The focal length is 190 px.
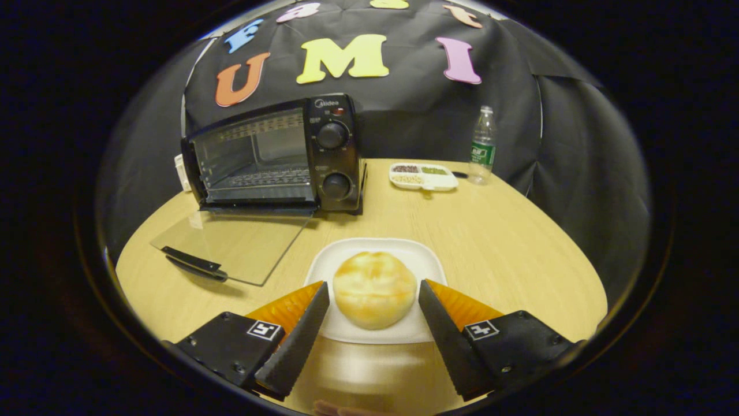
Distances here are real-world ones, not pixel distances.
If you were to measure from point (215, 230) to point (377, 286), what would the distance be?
1.112ft

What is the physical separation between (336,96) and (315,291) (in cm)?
23.8

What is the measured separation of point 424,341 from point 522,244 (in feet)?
0.742

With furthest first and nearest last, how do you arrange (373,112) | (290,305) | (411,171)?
(373,112), (411,171), (290,305)

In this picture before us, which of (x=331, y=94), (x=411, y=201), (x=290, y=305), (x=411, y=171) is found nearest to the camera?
(x=290, y=305)

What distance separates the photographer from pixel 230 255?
0.212 meters

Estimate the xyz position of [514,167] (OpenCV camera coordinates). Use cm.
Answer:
(63.8, -22.7, 61.9)

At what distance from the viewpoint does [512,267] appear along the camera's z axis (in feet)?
0.594

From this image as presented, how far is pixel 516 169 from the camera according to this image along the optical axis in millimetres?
622

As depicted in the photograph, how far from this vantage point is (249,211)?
0.287 metres

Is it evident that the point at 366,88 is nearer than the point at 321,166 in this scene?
No

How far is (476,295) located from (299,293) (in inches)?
6.83

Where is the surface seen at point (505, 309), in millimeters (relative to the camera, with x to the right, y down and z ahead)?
(143, 119, 130)

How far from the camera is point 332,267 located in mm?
200

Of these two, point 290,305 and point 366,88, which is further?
point 366,88

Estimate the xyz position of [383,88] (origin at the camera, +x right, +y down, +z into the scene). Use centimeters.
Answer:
(4.2, -50.5, 52.2)

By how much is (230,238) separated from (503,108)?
3.280 feet

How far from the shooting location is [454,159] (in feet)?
2.113

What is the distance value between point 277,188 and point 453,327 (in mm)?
351

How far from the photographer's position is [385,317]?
0.121 metres

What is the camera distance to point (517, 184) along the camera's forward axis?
0.659 m

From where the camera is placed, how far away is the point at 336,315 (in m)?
0.144

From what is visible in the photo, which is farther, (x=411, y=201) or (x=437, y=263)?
(x=411, y=201)
